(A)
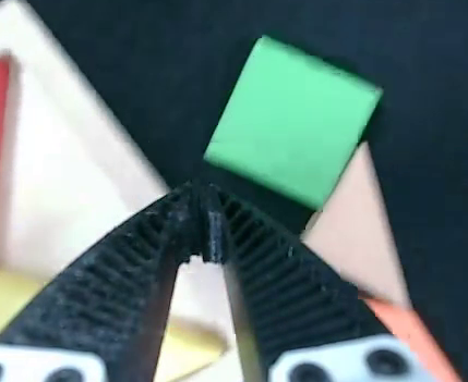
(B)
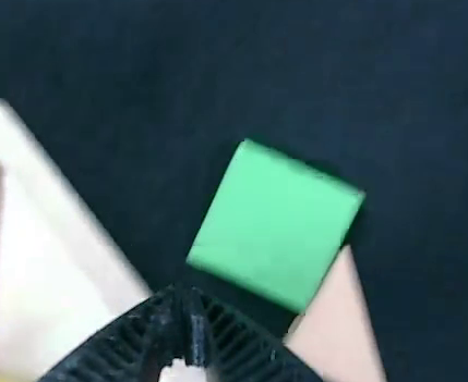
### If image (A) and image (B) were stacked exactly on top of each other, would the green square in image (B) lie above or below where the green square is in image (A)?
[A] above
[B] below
B

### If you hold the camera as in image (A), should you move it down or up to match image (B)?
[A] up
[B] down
A

